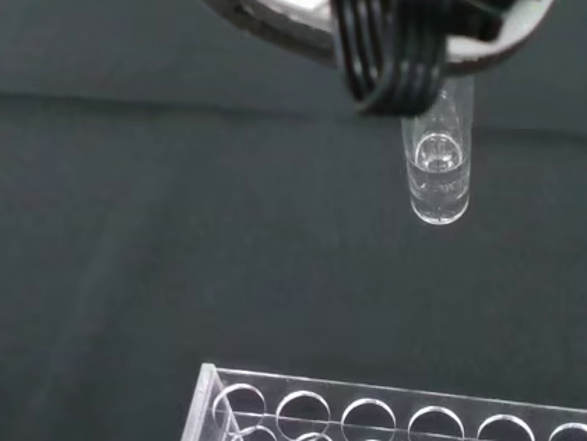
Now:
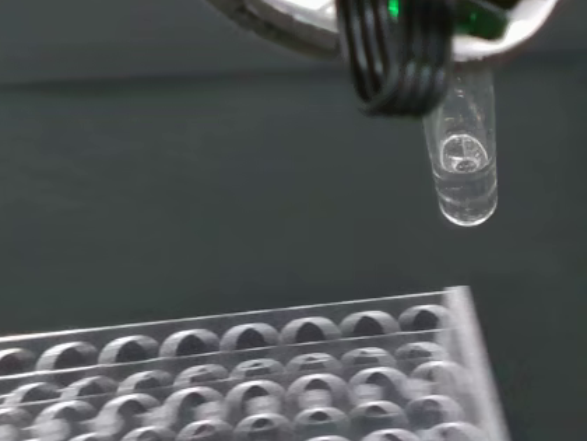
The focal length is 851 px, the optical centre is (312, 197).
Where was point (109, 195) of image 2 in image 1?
[448, 241]
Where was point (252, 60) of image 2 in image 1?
out of view
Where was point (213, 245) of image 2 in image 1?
[562, 317]
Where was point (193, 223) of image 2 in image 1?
[540, 288]
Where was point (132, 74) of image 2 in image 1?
[479, 118]
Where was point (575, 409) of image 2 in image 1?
out of view
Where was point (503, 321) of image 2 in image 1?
out of view
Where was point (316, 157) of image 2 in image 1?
out of view
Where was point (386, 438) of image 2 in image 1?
out of view
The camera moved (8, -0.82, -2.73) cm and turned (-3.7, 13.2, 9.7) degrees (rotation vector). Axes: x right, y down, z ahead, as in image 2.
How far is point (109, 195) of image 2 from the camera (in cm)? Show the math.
In image 1: (448, 241)
Lens distortion: small
Without the rotation = (448, 241) rotated by (3.7, -13.2, -9.7) degrees = (252, 179)
Disparity in x = 252 - 109 = 143 px
Pixels from centre = 252 - 312 = -60 px
Depth = (focal length * move right - pixels from centre * move ahead) / disparity = (851 * 8 - (-60) * (-2.73)) / 143 = (6808 - 163.8) / 143 = 6644.2 / 143 = 46.5 cm
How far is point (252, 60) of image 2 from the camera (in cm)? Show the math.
In image 1: out of view, so can't triangulate
Estimated depth: about 52.3 cm
